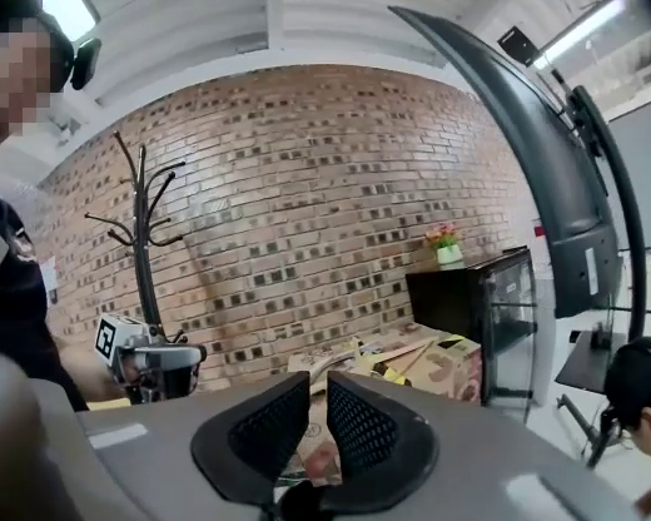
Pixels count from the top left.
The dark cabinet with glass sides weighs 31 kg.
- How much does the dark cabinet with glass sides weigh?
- 31 kg
- From where this photo was taken, how far away is pixel (210, 172) in cm?
- 77.7cm or so.
- Estimate depth: the black cabinet at pixel (471, 296). Use cm.
- It's roughly 48.4cm from the lens.
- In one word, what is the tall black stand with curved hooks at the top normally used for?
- Hanging
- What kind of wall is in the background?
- A brick wall
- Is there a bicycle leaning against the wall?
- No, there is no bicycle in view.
- distance camera pixel (408, 197)
Use cm.
- Somewhere near 91.4cm.
